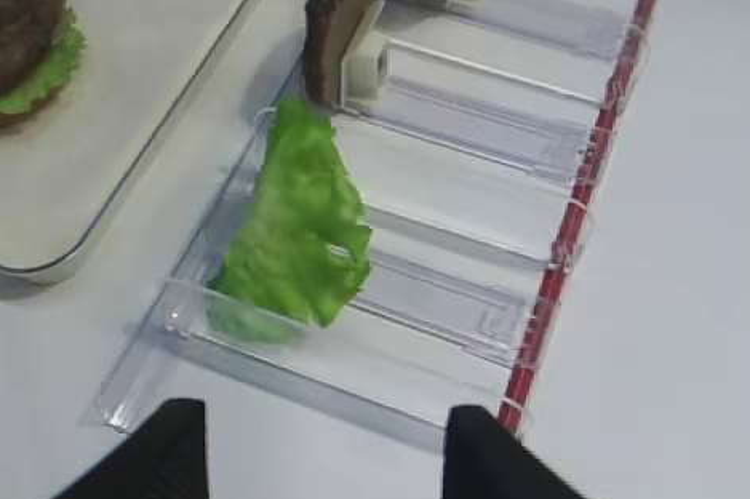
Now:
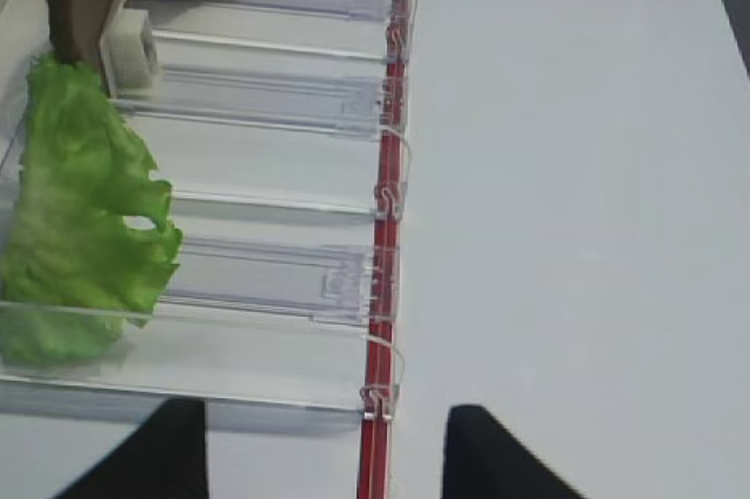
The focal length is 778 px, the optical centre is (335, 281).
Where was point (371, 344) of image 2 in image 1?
[510, 388]
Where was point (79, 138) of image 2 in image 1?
[308, 174]
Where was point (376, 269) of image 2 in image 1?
[534, 318]
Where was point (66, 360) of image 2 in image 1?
[258, 338]
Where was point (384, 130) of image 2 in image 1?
[579, 180]
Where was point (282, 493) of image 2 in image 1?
[403, 497]
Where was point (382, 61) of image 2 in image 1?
[597, 105]
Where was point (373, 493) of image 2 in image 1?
out of view
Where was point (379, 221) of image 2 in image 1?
[549, 271]
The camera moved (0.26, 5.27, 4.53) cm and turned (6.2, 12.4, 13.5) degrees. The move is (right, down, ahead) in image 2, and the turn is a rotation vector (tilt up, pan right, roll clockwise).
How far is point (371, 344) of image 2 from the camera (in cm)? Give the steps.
Match in image 1: (510, 388)
Lens distortion: small
Corrected for the turn = (510, 388) rotated by (-6.2, -12.4, -13.5) degrees = (371, 447)
Parallax in y = 447 - 344 = 103 px
Pixels from centre = 447 - 281 = 166 px
Depth = (focal length * move down - pixels from centre * move ahead) / parallax = (778 * 5.27 - 166 * 4.53) / 103 = (4100.06 - 751.98) / 103 = 3348.08 / 103 = 32.5 cm
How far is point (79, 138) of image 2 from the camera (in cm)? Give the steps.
Match in image 1: (308, 174)
Lens distortion: small
Corrected for the turn = (308, 174) rotated by (-6.2, -12.4, -13.5) degrees = (123, 286)
Parallax in y = 286 - 138 = 148 px
Pixels from centre = 286 - 281 = 5 px
Depth = (focal length * move down - pixels from centre * move ahead) / parallax = (778 * 5.27 - 5 * 4.53) / 148 = (4100.06 - 22.65) / 148 = 4077.41 / 148 = 27.6 cm
